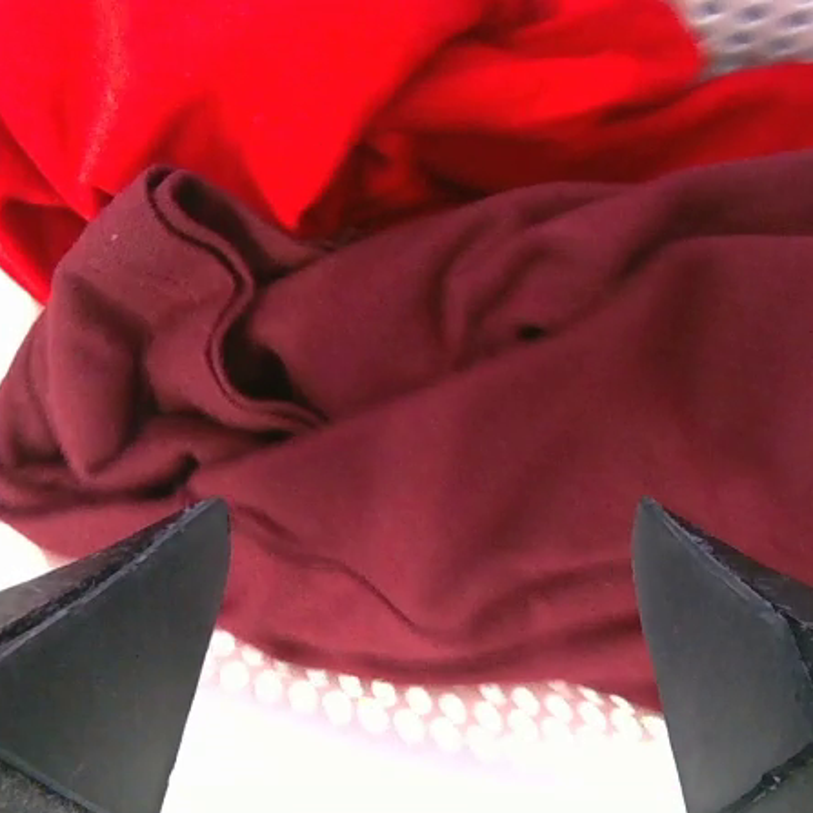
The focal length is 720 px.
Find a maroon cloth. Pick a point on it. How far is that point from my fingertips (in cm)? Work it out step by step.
Where the fingertips would meet: pixel (427, 521), depth ≈ 14.9 cm
Maroon cloth: pixel (779, 281), depth ≈ 17.1 cm
Ahead = object depth − fingertip depth = 17.1 − 14.9 = 2.2 cm
Right of the fingertips ≈ 8.4 cm
Down from the fingertips ≈ -5.5 cm
Distance = √(ahead² + right² + down²) = √(2.2² + 8.4² + (-5.5)²) = 10.3 cm
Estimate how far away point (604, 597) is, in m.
0.189
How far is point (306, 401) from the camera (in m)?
0.185
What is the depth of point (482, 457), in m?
0.177
